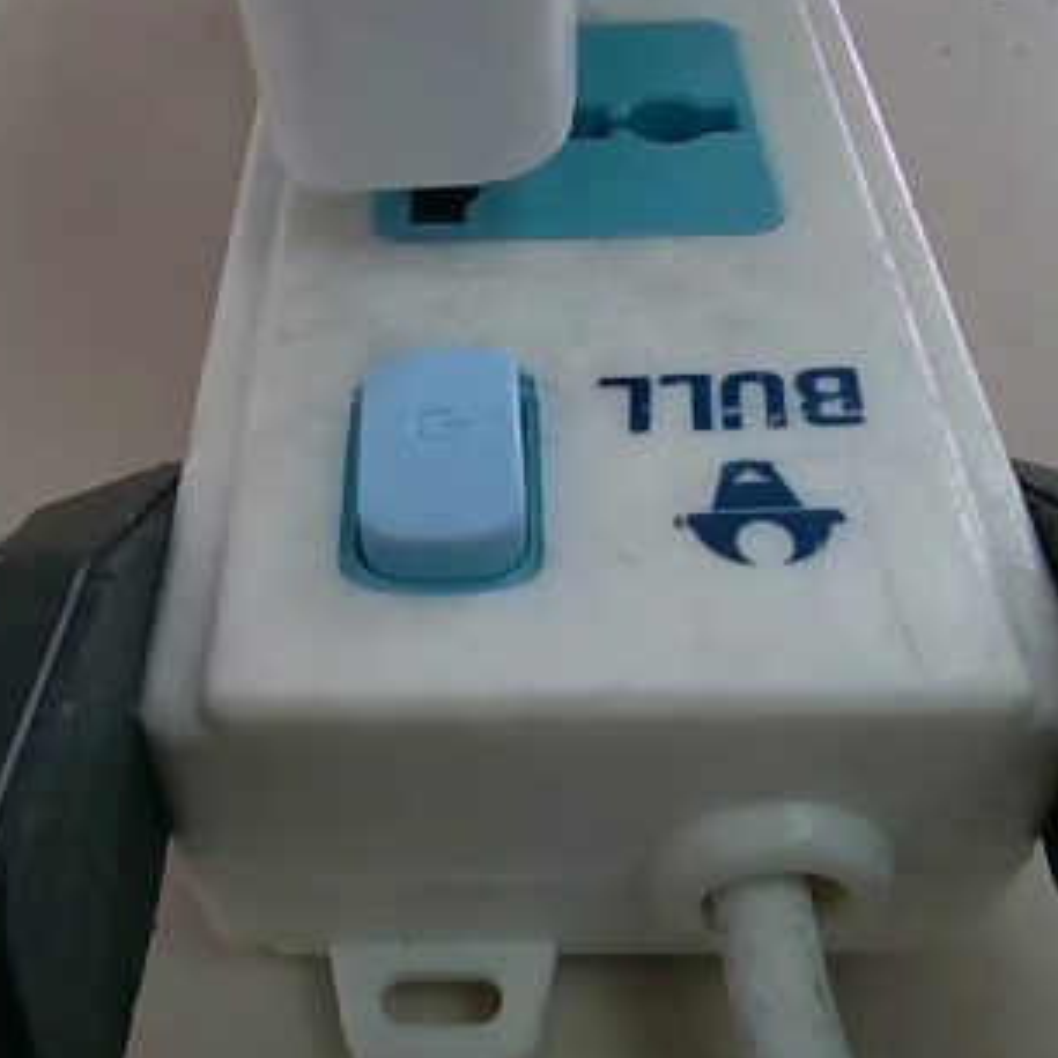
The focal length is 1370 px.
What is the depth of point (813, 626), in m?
0.081
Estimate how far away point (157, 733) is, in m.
0.080
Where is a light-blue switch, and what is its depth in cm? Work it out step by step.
Location: (438, 470)
Edges: (356, 471), (522, 463)
Apparent span = sqrt((522 - 356)^2 + (471 - 463)^2) = 166 px
Physical span ≈ 1.1 cm
Distance from the camera = focal length * physical span / apparent span = 1370 * 1.1 / 166 = 9.1 cm
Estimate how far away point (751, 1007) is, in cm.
8.1
